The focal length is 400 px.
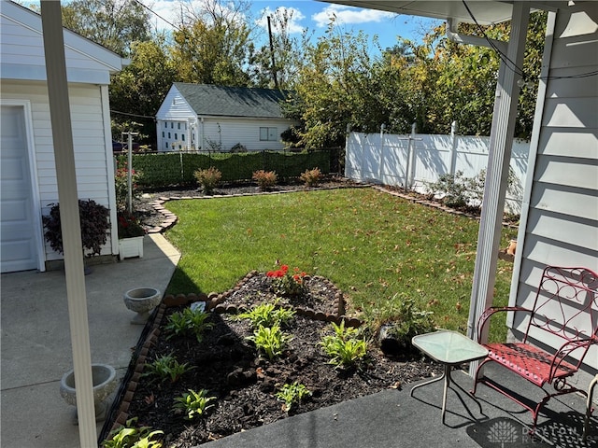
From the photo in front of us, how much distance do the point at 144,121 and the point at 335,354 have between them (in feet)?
82.8

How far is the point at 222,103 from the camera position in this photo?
20.1 metres

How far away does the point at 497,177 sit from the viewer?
301 cm

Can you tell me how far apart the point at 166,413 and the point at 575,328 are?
3061 millimetres

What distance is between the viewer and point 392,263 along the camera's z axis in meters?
6.02

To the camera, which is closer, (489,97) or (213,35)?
(489,97)

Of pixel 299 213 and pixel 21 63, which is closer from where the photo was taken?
pixel 21 63

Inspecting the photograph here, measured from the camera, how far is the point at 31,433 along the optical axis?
8.70 feet

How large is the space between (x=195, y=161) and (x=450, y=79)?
816cm

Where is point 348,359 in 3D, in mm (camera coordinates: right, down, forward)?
(402, 1114, 3293)

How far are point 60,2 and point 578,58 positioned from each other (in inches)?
129

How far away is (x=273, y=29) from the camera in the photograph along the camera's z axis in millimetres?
27125

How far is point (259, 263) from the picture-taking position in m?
5.95

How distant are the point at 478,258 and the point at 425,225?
5.27 metres

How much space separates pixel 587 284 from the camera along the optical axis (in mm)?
2920

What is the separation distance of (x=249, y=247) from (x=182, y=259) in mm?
1094

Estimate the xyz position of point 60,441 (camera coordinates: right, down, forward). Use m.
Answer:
(-1.53, 1.40, 2.58)

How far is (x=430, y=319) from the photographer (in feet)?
13.1

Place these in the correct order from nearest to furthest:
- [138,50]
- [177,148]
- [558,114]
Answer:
1. [558,114]
2. [177,148]
3. [138,50]

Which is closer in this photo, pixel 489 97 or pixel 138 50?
pixel 489 97

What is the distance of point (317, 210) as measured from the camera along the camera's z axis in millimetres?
9766

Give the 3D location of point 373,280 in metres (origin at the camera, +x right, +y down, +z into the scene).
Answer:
(0.99, 0.76, 5.37)

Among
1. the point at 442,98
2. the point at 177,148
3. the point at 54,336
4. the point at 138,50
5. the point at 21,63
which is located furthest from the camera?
the point at 138,50
